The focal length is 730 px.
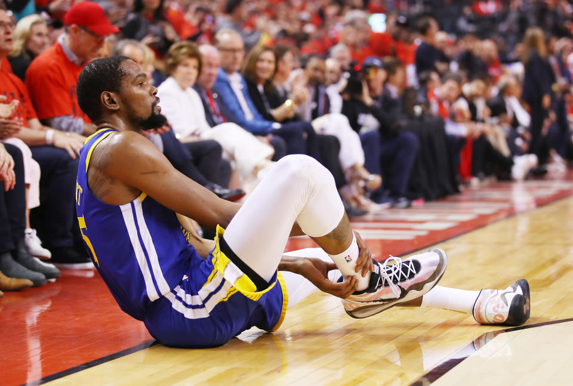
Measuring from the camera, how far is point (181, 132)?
5.06 meters

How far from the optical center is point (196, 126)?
5164 millimetres

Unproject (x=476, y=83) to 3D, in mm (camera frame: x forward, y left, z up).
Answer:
(9844, -2569, 1489)

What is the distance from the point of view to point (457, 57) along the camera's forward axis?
12.0 m

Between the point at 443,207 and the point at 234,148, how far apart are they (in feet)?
8.27

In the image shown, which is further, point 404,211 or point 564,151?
point 564,151

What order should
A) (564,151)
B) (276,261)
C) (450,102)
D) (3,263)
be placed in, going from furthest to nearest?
1. (564,151)
2. (450,102)
3. (3,263)
4. (276,261)

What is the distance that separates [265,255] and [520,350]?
33.2 inches

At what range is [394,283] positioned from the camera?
243 centimetres

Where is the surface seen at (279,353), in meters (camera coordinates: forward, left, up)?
(2.31, 0.02, -0.51)

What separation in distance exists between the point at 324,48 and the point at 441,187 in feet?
11.4

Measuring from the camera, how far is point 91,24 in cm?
419

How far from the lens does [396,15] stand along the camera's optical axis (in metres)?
12.0

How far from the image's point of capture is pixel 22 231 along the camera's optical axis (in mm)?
3699

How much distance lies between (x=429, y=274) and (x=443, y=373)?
48 centimetres

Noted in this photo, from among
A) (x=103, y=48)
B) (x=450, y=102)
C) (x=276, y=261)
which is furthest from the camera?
(x=450, y=102)

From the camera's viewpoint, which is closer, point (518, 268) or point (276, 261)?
point (276, 261)

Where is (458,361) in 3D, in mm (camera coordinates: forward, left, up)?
(2141, -506, -498)

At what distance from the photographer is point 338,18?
12500 millimetres

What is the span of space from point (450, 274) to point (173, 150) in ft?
6.25

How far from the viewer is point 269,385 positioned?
6.50 feet

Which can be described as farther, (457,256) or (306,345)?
(457,256)

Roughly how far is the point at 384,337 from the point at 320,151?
3878 millimetres
